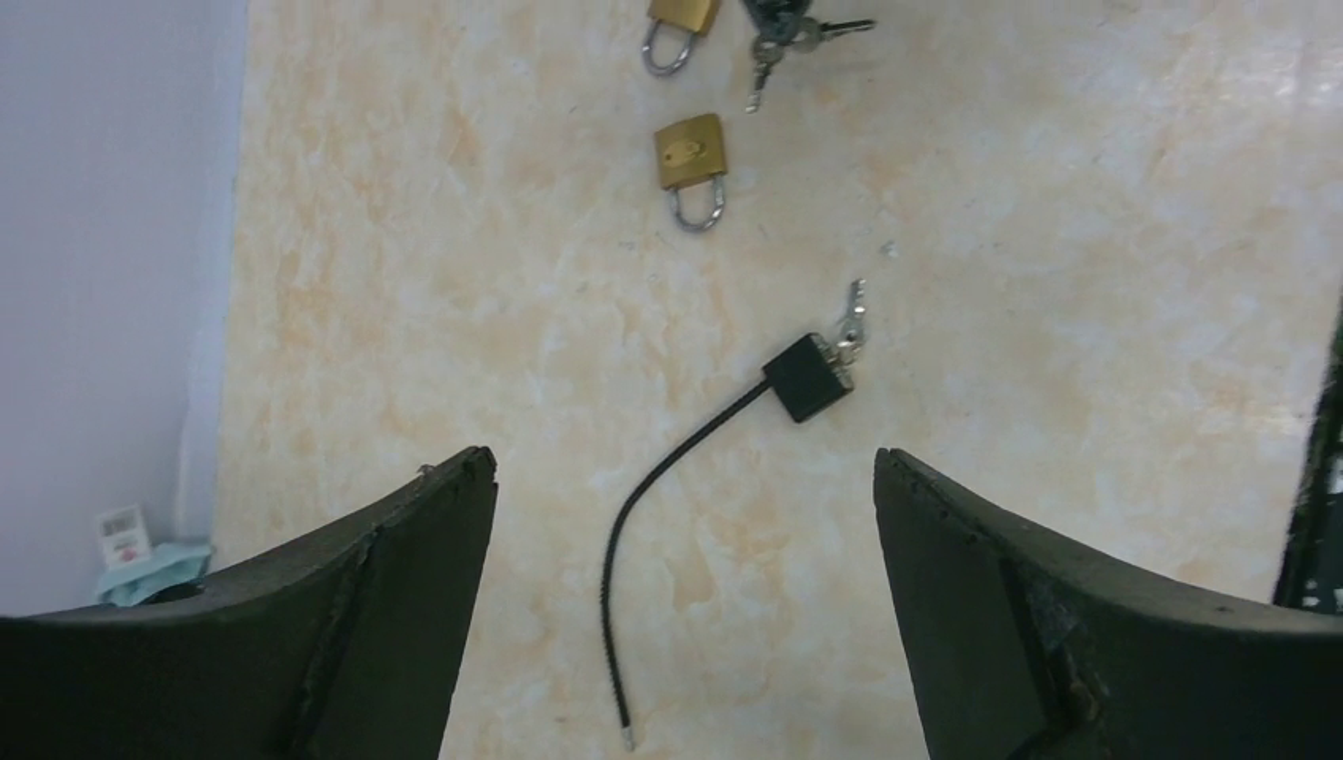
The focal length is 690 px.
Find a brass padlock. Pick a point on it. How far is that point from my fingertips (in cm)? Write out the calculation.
Where the fingertips would meet: at (682, 469), depth ≈ 14.9 cm
Brass padlock: at (692, 154), depth ≈ 35.5 cm
Forward = object depth - fingertip depth = 35.5 - 14.9 = 20.6 cm
Right of the fingertips ≈ 0.5 cm
Down from the fingertips ≈ -13.6 cm
Total distance = √(forward² + right² + down²) = √(20.6² + 0.5² + (-13.6)²) = 24.7 cm
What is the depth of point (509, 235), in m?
0.428
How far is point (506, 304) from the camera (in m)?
0.430
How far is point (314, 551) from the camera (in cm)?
8.9
